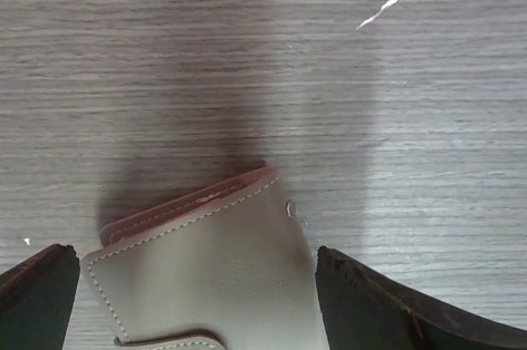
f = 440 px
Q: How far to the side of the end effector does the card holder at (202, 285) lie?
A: Right 0.2 cm
